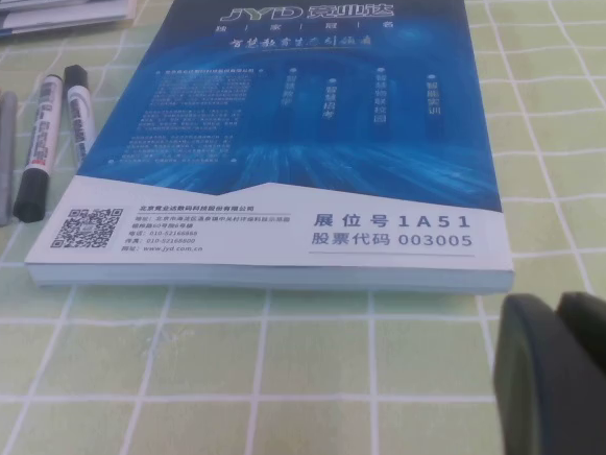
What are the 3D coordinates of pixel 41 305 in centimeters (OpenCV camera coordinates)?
(-12.4, 3.7, 30.2)

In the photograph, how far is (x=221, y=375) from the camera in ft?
0.871

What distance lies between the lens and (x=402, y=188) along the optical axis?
299mm

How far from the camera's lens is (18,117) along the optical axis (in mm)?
431

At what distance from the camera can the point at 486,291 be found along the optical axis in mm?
266

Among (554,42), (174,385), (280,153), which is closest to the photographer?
(174,385)

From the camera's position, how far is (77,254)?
0.283 meters

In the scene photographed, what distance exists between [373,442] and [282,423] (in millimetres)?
36

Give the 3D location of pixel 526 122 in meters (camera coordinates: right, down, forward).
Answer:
(0.135, -0.064, 0.384)

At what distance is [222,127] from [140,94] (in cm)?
6.8

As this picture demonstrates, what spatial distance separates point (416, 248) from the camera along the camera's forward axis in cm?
27.0

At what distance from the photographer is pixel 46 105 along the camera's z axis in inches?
16.25

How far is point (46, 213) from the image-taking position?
0.353 meters

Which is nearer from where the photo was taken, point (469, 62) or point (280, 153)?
point (280, 153)

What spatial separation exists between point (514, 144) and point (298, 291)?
165mm

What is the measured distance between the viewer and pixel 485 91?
413mm

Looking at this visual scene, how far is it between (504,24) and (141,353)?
1.193 feet

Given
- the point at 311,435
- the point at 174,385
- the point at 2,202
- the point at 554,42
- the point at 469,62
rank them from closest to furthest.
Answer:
the point at 311,435 → the point at 174,385 → the point at 2,202 → the point at 469,62 → the point at 554,42

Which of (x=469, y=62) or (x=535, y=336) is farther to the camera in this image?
(x=469, y=62)

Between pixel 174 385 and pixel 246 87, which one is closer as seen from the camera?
pixel 174 385

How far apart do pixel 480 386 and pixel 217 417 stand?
0.105 meters

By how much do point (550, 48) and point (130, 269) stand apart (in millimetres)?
333

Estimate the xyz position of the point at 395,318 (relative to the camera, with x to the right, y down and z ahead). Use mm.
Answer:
(41, 41, 281)
